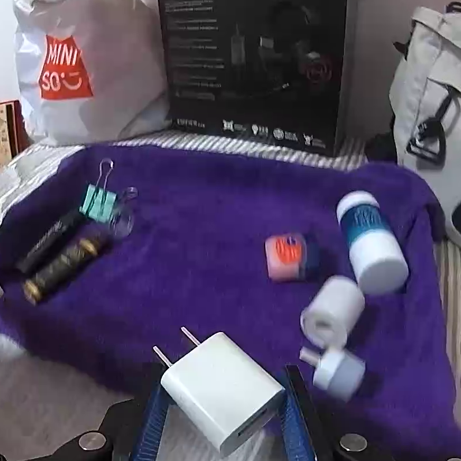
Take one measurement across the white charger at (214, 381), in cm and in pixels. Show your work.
Actual size: about 2.6 cm
Endpoints: (182, 409), (246, 354)
Size in the image = sqrt((246 - 182)^2 + (409 - 354)^2) = 84 px
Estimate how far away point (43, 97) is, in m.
0.367
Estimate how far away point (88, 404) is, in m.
0.189
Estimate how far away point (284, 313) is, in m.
0.221
